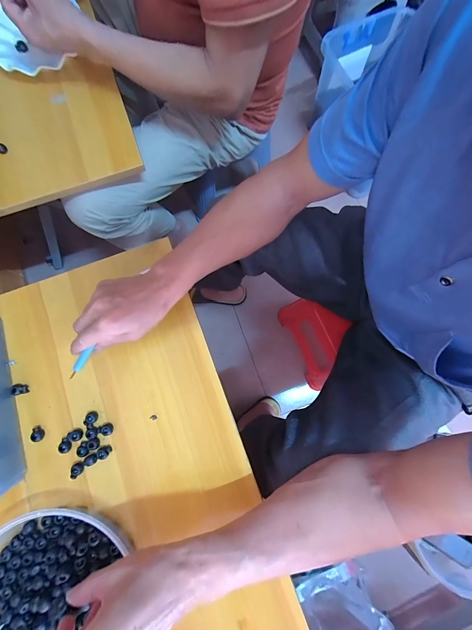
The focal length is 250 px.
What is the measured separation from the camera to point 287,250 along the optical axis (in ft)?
1.449

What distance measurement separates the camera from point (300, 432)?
382 mm

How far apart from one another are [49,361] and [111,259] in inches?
7.15

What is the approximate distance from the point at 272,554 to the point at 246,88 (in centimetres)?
62.2

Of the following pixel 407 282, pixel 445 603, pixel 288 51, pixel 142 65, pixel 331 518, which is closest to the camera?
pixel 331 518

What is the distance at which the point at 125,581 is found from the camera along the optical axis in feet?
0.758

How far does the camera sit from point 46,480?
0.344 m

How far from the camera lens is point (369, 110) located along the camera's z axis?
239mm

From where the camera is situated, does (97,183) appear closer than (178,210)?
Yes

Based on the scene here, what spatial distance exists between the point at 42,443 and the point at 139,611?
24.9cm

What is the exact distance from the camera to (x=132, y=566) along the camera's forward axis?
0.790 feet

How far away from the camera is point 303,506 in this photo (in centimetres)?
27.5

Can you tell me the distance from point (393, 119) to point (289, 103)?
110.0 cm

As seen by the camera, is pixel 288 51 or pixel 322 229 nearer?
pixel 322 229

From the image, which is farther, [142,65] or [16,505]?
[142,65]

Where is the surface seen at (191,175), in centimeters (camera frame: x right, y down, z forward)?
(-10.2, -32.3, 57.4)

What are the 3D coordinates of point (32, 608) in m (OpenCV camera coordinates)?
(-0.243, 0.349, 0.296)

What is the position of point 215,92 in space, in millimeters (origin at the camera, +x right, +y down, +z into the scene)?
(-33, -354, 395)

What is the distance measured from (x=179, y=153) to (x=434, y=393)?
0.636m

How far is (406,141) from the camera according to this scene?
9.21 inches

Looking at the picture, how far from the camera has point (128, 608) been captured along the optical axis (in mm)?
212

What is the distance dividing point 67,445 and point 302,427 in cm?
34.0

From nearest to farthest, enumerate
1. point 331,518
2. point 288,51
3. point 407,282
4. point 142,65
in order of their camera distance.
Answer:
point 331,518 < point 407,282 < point 142,65 < point 288,51
